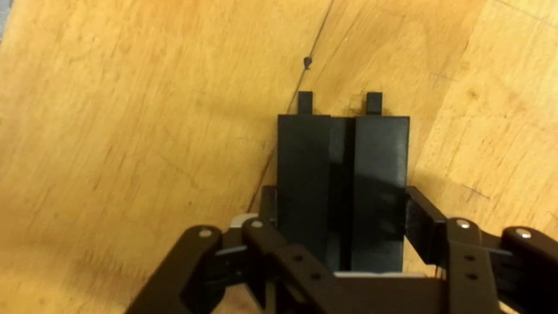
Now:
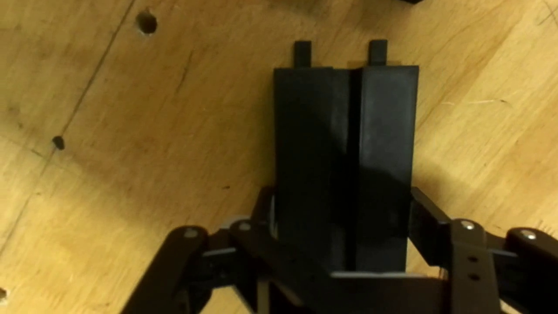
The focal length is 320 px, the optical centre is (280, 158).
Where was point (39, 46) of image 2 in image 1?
out of view
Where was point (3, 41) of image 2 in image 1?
out of view
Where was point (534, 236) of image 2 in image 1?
on the gripper
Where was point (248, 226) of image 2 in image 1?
on the gripper
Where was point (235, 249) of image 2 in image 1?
on the gripper
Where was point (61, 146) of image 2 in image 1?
out of view
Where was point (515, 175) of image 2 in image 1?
out of view
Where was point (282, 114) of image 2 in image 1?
moved
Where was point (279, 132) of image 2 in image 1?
moved
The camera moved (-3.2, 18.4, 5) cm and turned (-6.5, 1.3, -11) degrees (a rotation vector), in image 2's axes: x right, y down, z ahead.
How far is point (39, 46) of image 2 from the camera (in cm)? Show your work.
In image 1: out of view, so can't triangulate
Depth ≈ 14.3 cm
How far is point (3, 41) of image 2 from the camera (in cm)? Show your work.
In image 1: out of view, so can't triangulate
Depth ≈ 14.2 cm
